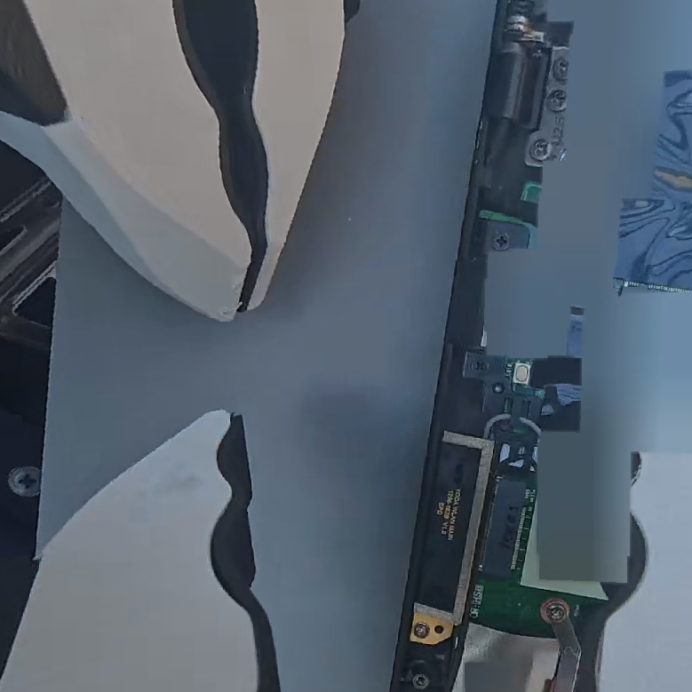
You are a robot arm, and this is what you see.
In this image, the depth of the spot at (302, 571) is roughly 17.5 centimeters.
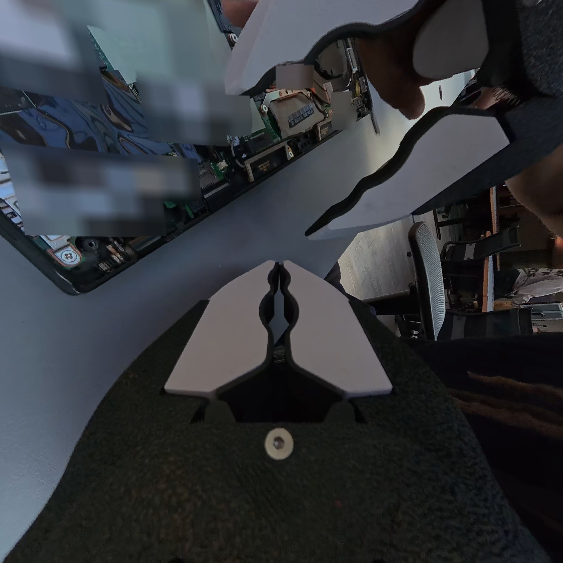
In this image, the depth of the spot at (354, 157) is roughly 25.9 centimeters.
